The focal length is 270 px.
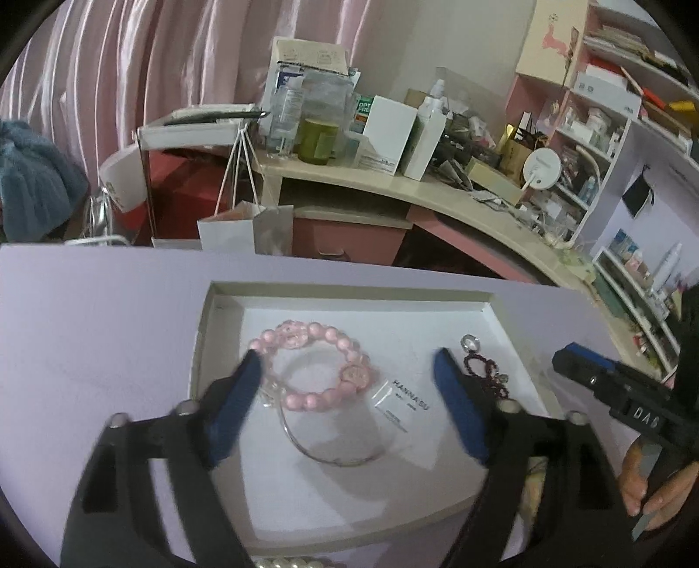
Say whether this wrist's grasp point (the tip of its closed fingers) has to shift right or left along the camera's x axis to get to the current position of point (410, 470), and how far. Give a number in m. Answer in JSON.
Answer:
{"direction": "right", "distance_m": 0.043}

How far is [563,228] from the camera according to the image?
699mm

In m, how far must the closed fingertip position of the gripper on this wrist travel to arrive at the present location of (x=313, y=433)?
0.070

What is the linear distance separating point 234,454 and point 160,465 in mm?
53

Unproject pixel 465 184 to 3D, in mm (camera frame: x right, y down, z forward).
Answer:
(367, -320, 748)

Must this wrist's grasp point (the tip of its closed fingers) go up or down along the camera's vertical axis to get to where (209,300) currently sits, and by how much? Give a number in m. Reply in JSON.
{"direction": "up", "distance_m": 0.023}

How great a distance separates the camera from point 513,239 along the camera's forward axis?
1.922 feet

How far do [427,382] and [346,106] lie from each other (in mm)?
588

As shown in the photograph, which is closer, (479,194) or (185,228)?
(185,228)

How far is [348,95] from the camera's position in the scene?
0.505 m

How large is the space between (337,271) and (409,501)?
224mm

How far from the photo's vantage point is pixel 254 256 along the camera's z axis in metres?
0.265

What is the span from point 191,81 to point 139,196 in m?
0.484

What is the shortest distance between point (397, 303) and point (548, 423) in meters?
0.194

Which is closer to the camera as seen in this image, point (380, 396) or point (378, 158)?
point (380, 396)

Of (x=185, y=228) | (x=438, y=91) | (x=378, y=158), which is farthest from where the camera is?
(x=438, y=91)

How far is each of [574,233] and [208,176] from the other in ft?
3.552

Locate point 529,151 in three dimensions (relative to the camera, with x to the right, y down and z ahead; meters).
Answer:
(0.677, -0.501, 0.741)

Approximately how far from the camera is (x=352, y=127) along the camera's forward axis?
564 millimetres

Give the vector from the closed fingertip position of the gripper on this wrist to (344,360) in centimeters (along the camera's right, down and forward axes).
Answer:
(-0.3, 2.3, 7.0)

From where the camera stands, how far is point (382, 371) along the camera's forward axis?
205mm

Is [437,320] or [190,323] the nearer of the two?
[190,323]

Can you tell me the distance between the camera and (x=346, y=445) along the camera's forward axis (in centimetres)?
15.4

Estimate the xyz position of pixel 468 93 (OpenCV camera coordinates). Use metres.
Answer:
(0.453, -0.723, 0.742)

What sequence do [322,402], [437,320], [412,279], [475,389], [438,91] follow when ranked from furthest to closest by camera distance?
[438,91] → [412,279] → [437,320] → [322,402] → [475,389]

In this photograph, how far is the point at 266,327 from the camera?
204mm

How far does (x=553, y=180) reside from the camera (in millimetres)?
658
